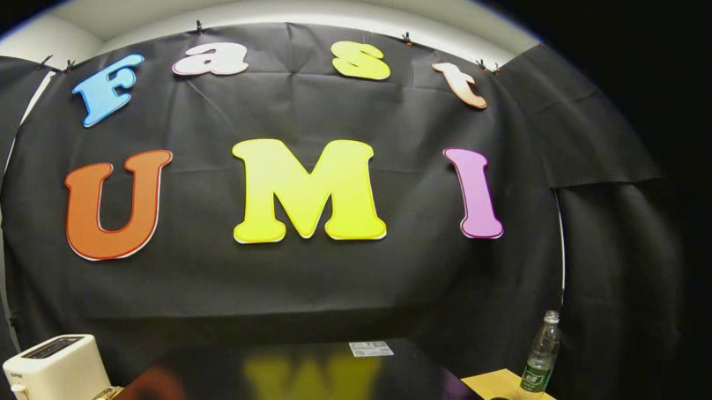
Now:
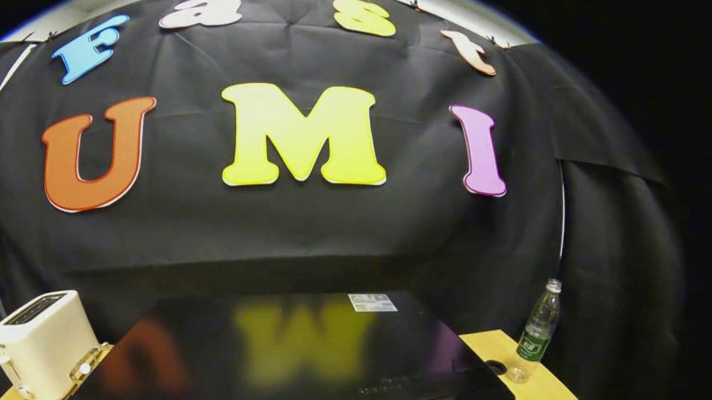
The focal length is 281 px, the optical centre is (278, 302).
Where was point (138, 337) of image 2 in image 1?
[150, 381]
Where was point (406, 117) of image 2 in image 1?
[403, 167]
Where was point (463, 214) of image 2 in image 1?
[462, 260]
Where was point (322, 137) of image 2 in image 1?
[325, 193]
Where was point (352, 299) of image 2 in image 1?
[352, 346]
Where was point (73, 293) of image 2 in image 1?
[90, 337]
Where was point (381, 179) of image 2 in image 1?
[382, 232]
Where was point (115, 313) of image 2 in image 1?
[129, 358]
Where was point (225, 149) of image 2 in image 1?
[236, 206]
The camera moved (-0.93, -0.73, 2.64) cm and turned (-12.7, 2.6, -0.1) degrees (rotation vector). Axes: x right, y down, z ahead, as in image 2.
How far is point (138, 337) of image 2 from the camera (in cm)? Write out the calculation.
Same point in image 1: (150, 381)
Lens distortion: too large to triangulate
Depth ≈ 22.1 cm
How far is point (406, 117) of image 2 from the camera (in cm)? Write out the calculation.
Same point in image 1: (403, 167)
Lens distortion: too large to triangulate
Depth ≈ 41.9 cm
